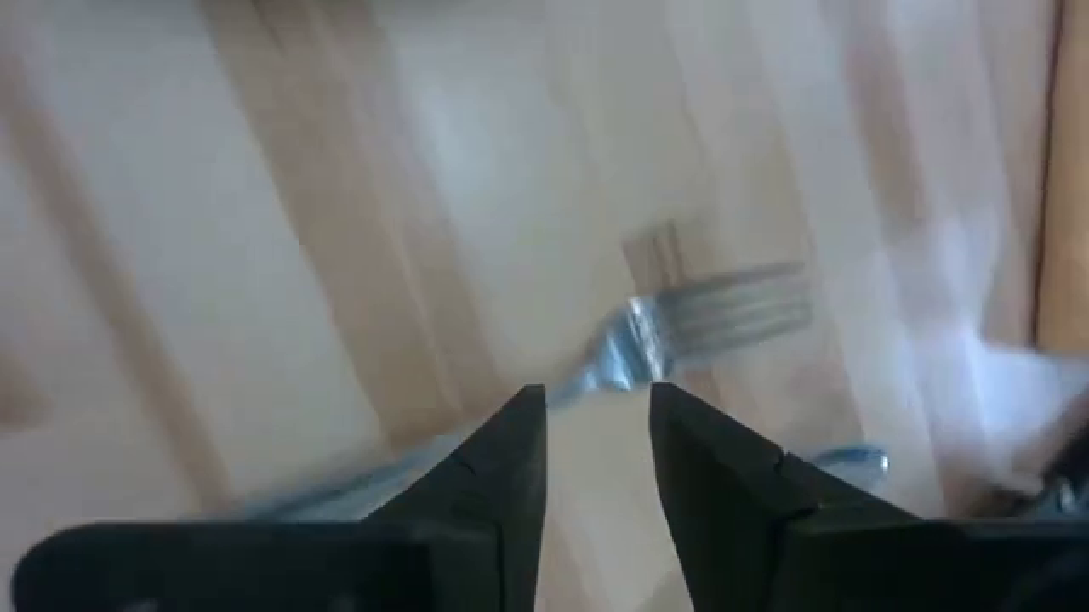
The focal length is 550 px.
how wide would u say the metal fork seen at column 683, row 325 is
1.1 in
